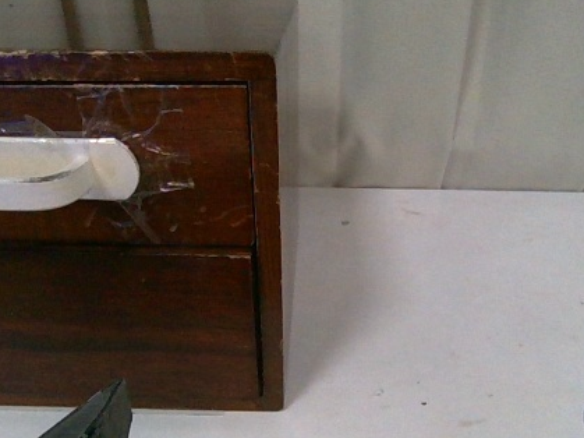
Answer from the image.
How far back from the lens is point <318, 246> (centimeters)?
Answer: The camera is 54.1 cm from point <318, 246>.
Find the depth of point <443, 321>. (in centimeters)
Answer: Roughly 43.1 cm from the viewpoint.
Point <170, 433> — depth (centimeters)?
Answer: 32.5 cm, roughly.
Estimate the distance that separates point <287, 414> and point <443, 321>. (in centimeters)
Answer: 15.9 cm
